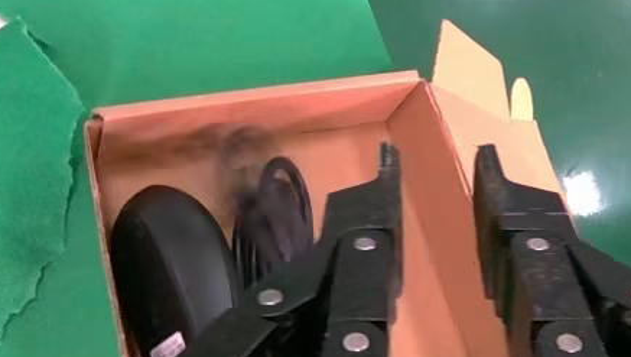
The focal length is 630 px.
Report the depth value at the spot at 425,310. [inches] Leave out the unit.
=> 14.0
Camera-wise, the spot at 111,179 or the spot at 543,25, which is closer?
=> spot at 111,179
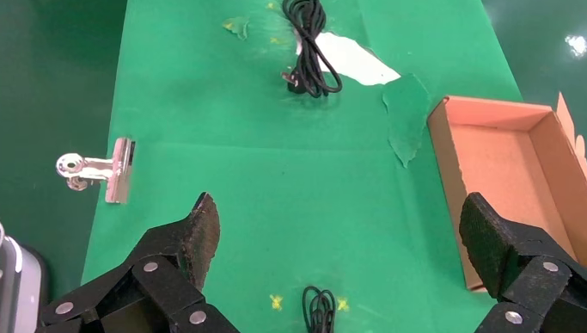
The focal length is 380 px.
Report the depth value at the spot at 374,262. [inches] Leave out the unit.
=> 16.0
Camera-wise, the spot at 117,57 or the spot at 345,23, which is closer?
=> spot at 117,57
